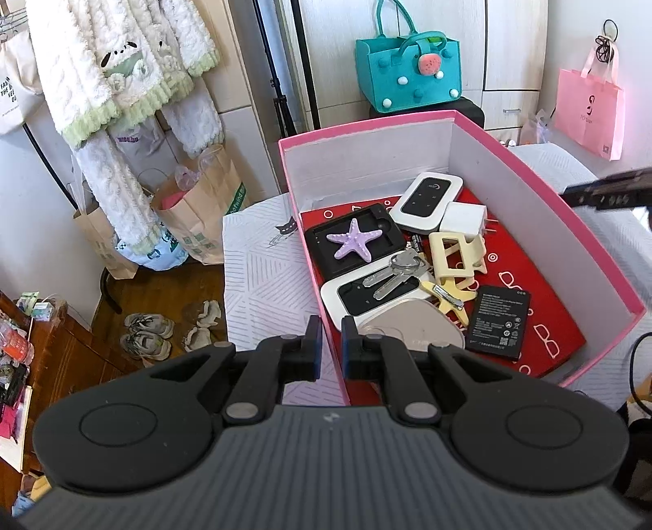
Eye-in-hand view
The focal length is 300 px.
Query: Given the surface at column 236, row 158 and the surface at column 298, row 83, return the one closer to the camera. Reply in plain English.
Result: the surface at column 298, row 83
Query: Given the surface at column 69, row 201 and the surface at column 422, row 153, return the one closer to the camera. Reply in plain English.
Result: the surface at column 422, row 153
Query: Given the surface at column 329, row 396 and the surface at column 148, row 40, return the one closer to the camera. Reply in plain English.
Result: the surface at column 329, row 396
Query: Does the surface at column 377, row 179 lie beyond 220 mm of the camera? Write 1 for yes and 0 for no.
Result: 1
